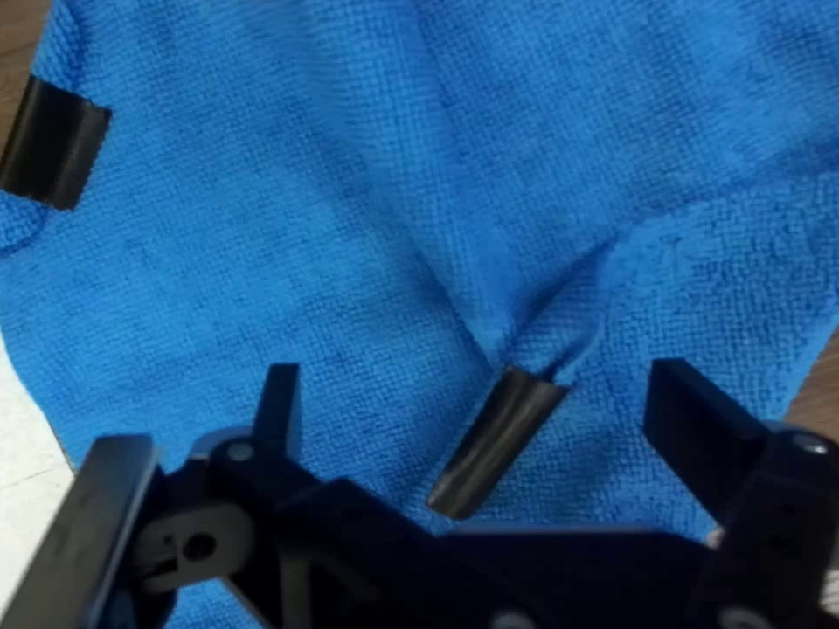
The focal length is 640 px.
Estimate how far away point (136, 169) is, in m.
0.18
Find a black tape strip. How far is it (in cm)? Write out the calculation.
Location: (496, 444)
Endpoints: (441, 515), (541, 375)
Size in pixels = √((541 − 441)² + (515 − 375)²) = 172 px
Real size ≈ 5.1 cm
Distance = focal length × real size / size in pixels = 640 × 5.1 / 172 = 19.0 cm
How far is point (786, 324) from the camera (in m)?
0.16
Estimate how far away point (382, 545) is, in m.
0.08
